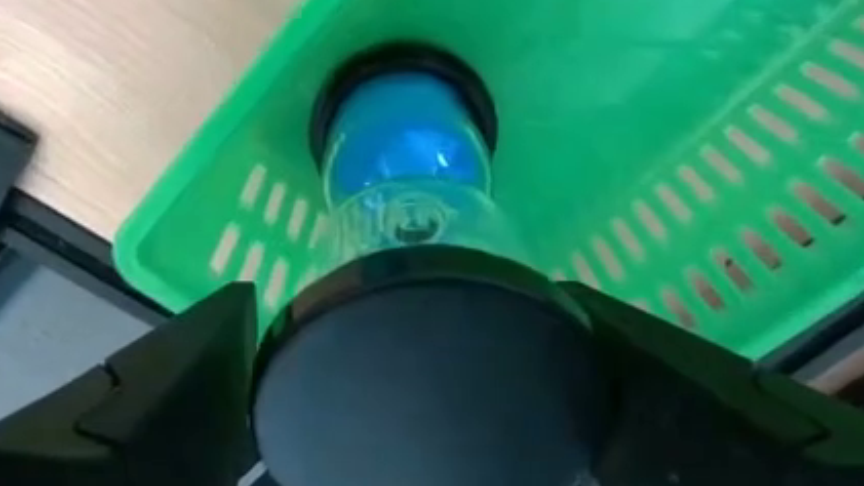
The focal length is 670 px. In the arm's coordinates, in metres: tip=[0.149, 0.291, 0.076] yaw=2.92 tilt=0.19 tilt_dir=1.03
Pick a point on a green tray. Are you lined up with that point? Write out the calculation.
Green tray: at (828, 68)
Spot straight below the gripper: (401, 305)
Gap right in the picture ≈ 0.102 m
Gap up in the picture ≈ 0.018 m
Picture right, in the arm's axes = (cos(yaw), sin(yaw)) = (cos(2.92), sin(2.92)) = (-0.976, 0.220)
Picture up, in the arm's axes = (-sin(yaw), cos(yaw)) = (-0.220, -0.976)
Move = gap right * picture right + gap up * picture up = 0.102 * (-0.976, 0.220) + 0.018 * (-0.220, -0.976) = (-0.104, 0.005) m
Target = tip + move = (0.149, 0.291) + (-0.104, 0.005) = (0.045, 0.296) m
Length of the move = sqrt((-0.104)^2 + 0.005^2) = 0.104 m
Lined up (within 0.02 m)? 0.104 >= 0.02, so no
